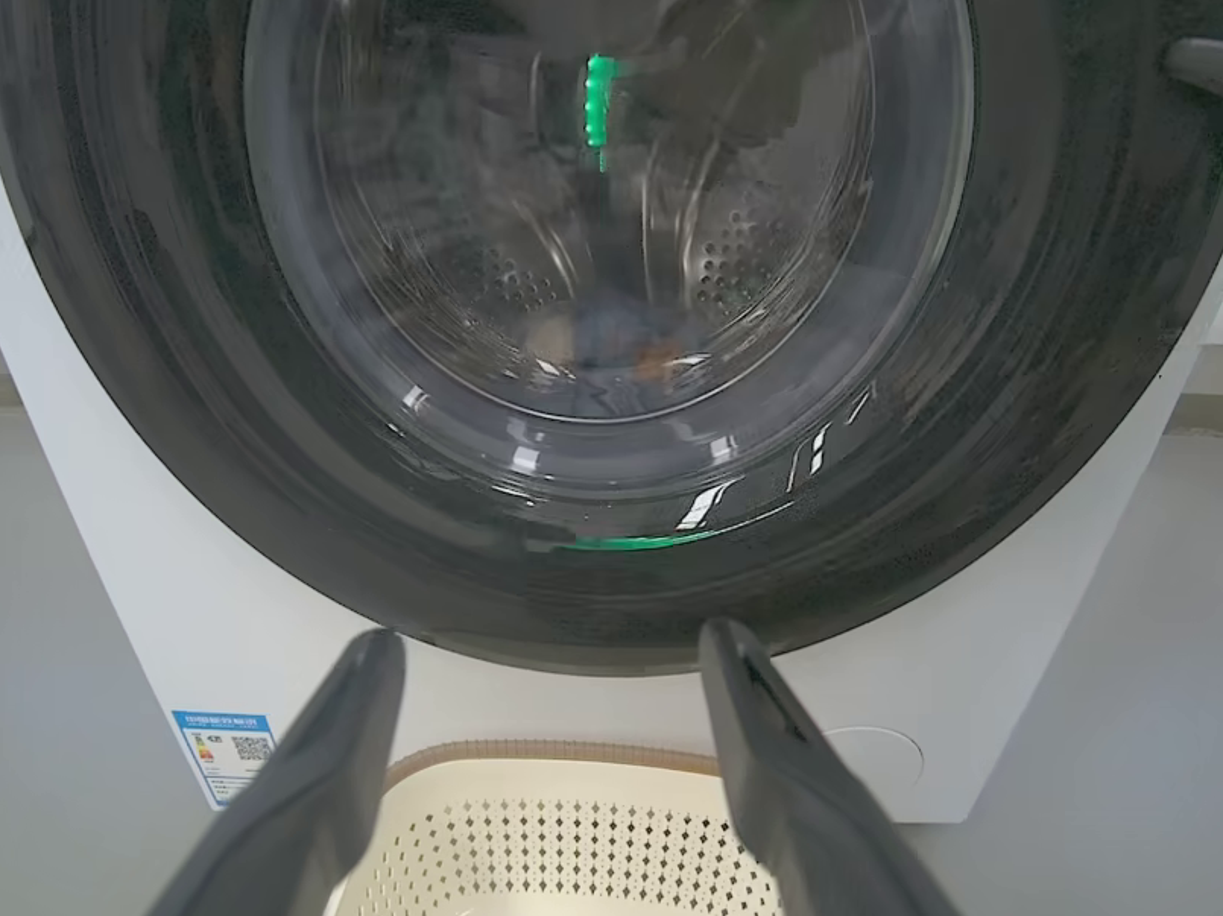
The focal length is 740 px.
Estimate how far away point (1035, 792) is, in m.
0.568
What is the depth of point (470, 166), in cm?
32.3
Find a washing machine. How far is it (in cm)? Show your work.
Position in the image: (579, 318)
Edge pixels: (25, 404), (1172, 404)
Size in the image = 1172 − 25 = 1147 px
Physical size ≈ 56.4 cm
Distance from the camera = focal length × physical size ÷ size in the image = 740 × 56.4 ÷ 1147 = 36.4 cm
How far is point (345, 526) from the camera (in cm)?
36.6
